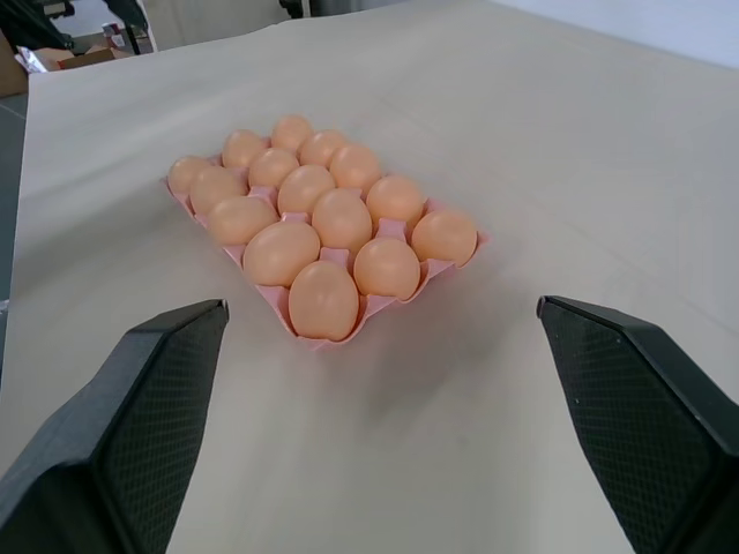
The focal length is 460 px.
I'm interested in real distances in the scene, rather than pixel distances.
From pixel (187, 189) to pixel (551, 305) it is 32.0 cm.
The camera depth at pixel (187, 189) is 35.6 cm.
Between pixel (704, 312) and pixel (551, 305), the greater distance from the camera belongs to pixel (704, 312).
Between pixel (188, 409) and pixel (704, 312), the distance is 30.2 cm.
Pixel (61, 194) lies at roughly 41.5 cm from the camera.
